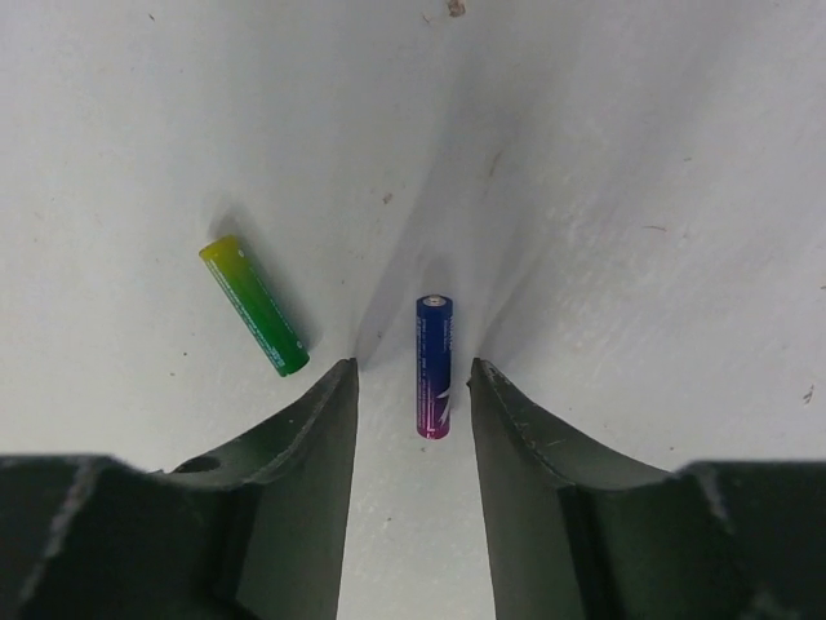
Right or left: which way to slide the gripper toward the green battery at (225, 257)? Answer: left
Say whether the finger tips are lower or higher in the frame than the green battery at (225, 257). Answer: lower
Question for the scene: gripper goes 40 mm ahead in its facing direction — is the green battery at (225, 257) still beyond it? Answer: nope
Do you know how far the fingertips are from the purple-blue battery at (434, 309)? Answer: 21 mm
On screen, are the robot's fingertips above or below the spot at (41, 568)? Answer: above
